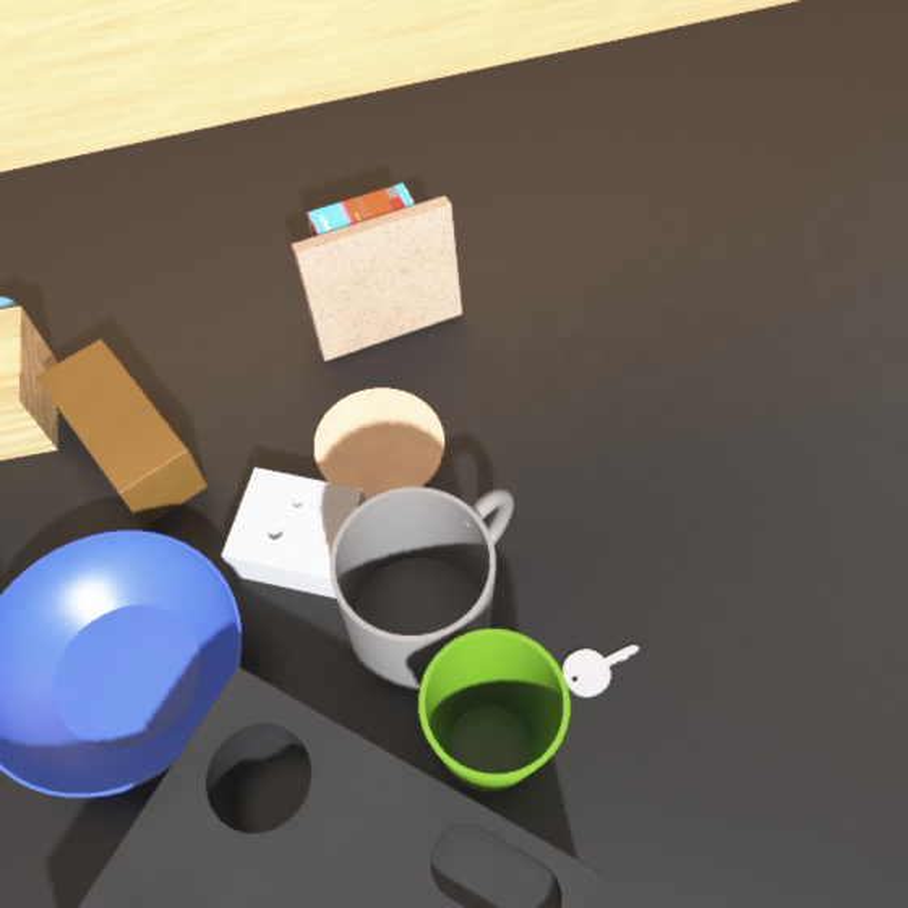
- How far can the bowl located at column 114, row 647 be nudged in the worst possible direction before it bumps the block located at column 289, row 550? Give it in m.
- ~0.012 meters.
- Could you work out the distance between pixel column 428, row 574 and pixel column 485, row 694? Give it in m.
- ~0.090 meters.
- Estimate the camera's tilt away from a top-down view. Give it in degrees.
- ~29 degrees.
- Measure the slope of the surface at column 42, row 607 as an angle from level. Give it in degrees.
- ~48 degrees.
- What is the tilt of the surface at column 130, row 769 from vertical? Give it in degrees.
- ~46 degrees.
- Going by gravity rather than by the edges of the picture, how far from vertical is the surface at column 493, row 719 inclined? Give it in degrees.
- ~90 degrees.
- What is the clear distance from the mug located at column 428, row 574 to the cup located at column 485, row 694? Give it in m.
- ~0.006 meters.
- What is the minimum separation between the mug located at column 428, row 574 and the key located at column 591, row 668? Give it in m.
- ~0.049 meters.
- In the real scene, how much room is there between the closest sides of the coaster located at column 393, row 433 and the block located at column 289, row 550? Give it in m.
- ~0.007 meters.
